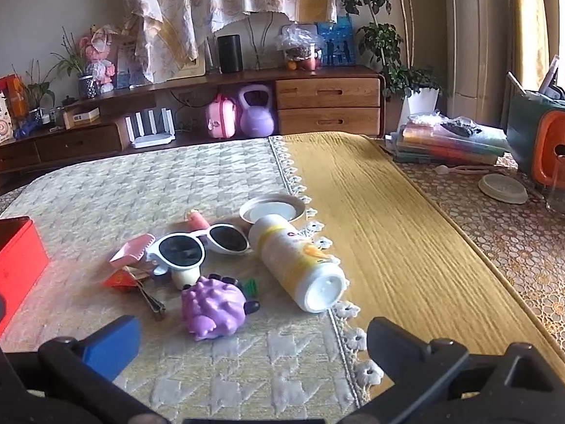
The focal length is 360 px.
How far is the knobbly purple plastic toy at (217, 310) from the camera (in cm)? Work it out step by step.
Actual size ≈ 4.7 cm
Endpoints: (193, 285), (236, 330)
Size in pixels = √((236 − 193)² + (330 − 285)²) = 62 px
Depth = focal length × actual size / size in pixels = 360 × 4.7 / 62 = 27.3 cm
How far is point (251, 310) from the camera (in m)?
0.279
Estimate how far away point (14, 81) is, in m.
1.845
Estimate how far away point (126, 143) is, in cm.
184.1
